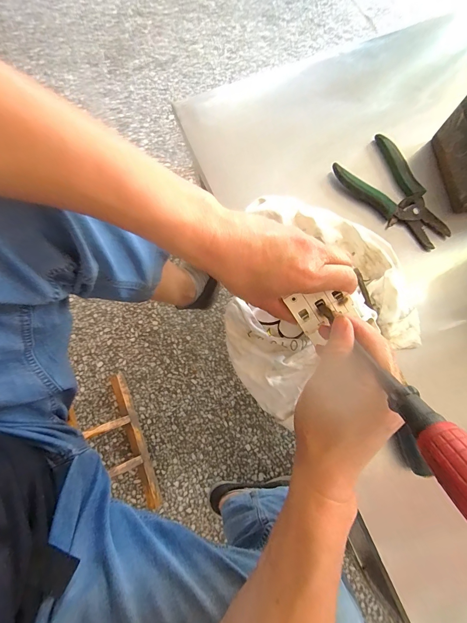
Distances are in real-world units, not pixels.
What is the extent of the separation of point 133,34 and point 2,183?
1.245 meters

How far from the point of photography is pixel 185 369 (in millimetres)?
804

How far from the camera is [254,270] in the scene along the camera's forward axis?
0.832ft

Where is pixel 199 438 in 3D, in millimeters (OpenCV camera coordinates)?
(-84, 311, 767)

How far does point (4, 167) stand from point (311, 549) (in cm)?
31.8

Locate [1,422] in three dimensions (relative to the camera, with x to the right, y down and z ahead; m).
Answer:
(-0.256, 0.123, 0.346)

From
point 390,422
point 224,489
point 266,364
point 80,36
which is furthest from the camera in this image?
point 80,36

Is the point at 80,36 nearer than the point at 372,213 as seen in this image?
No

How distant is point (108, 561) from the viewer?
0.331 meters

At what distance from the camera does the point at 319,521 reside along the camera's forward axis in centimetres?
22.0

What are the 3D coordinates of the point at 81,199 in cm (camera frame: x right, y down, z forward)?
(-10.3, -7.6, 21.2)

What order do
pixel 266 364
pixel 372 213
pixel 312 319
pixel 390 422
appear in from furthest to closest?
pixel 372 213 > pixel 266 364 > pixel 312 319 > pixel 390 422

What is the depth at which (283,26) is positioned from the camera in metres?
1.093

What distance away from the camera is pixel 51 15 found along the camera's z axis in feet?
3.598

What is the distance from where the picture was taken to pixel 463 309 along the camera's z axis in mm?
445

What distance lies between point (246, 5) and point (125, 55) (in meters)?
0.463

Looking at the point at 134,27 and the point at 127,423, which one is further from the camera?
the point at 134,27

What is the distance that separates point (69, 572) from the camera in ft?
1.027

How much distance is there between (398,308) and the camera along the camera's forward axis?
35.2 cm

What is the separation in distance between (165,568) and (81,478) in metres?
0.142

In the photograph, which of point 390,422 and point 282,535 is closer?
point 390,422

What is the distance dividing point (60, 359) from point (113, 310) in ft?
1.647

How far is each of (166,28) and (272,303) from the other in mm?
1276
